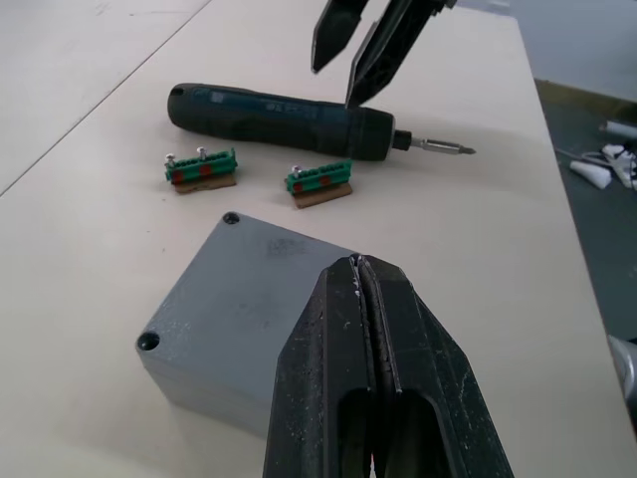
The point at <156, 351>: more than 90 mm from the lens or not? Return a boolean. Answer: true
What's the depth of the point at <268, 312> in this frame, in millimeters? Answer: approximately 152 mm
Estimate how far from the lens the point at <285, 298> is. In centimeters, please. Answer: approximately 15.7 cm
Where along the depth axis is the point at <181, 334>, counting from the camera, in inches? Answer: approximately 5.6 in
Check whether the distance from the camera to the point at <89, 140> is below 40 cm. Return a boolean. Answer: true
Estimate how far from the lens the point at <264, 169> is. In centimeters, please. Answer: approximately 28.5 cm
